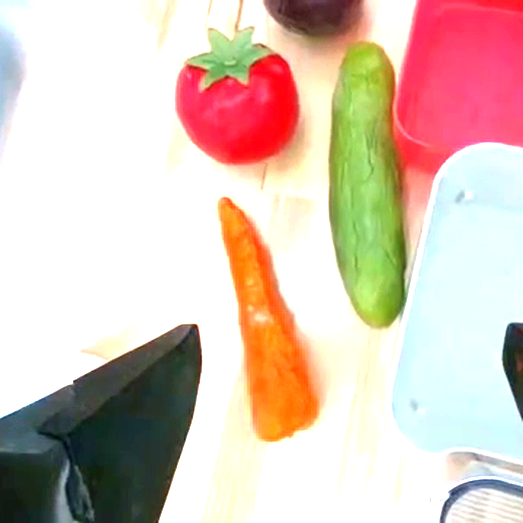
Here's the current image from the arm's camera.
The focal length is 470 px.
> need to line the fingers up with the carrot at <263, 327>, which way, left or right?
left
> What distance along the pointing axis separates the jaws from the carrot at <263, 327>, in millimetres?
138
